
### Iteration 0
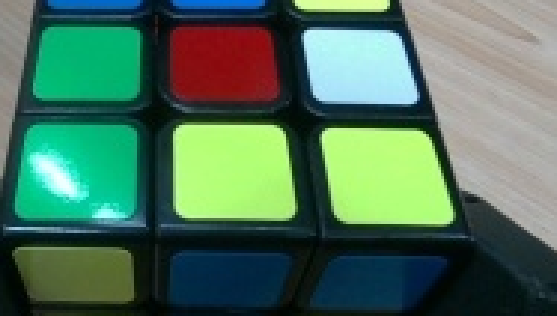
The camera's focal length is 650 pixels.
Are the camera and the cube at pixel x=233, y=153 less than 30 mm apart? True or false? false
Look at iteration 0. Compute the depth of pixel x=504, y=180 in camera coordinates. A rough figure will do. 163 mm
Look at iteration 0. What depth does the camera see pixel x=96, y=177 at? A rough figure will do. 70 mm

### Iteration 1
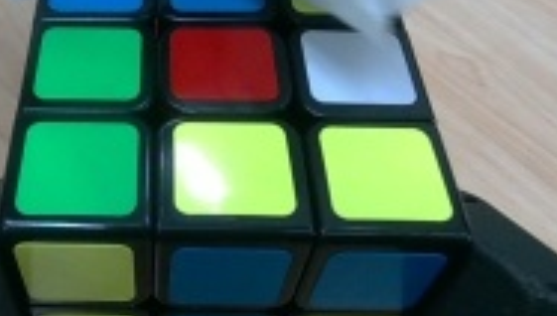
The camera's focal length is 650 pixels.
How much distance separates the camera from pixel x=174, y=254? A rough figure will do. 68 mm
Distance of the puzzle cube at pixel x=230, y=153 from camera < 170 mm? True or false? true
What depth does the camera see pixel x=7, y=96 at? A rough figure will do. 204 mm

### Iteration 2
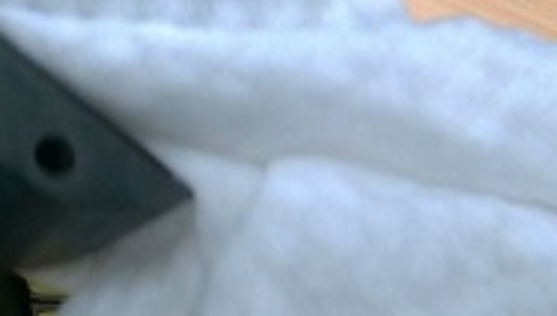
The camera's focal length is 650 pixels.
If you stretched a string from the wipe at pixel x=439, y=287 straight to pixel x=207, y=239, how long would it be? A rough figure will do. 18 mm
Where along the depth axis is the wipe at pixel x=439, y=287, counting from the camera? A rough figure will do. 50 mm
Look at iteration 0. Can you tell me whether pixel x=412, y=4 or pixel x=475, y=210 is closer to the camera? pixel x=475, y=210
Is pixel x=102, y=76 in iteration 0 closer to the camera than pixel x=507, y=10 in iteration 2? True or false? true
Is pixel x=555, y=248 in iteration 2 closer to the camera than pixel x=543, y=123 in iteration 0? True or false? true
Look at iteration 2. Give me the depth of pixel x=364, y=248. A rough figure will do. 51 mm
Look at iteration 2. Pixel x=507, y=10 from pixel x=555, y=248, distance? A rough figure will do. 287 mm
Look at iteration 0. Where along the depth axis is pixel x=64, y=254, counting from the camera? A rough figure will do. 68 mm
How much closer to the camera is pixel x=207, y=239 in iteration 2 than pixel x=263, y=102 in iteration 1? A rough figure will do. 24 mm
